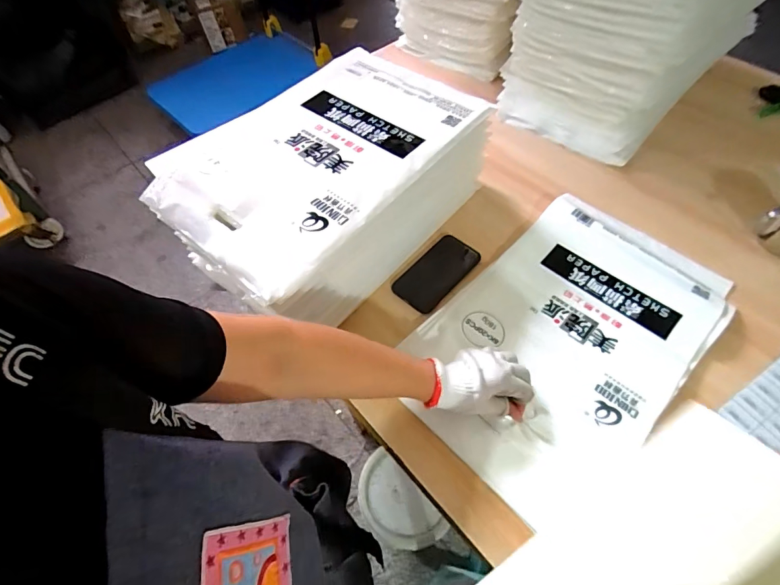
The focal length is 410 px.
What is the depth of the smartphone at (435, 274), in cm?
67.5
